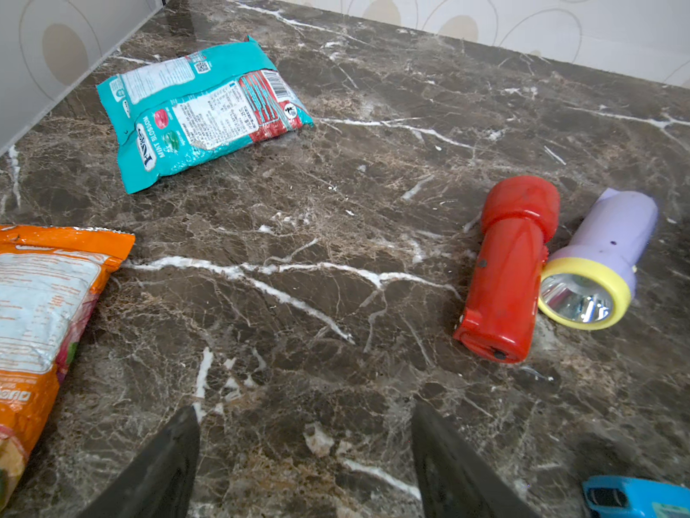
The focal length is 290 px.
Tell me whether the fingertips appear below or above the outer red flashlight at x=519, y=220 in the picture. below
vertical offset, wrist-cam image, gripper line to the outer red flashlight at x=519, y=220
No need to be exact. 0.02 meters up
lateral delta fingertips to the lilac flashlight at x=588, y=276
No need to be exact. 0.17 meters right
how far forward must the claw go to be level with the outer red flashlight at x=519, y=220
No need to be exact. approximately 0.12 meters
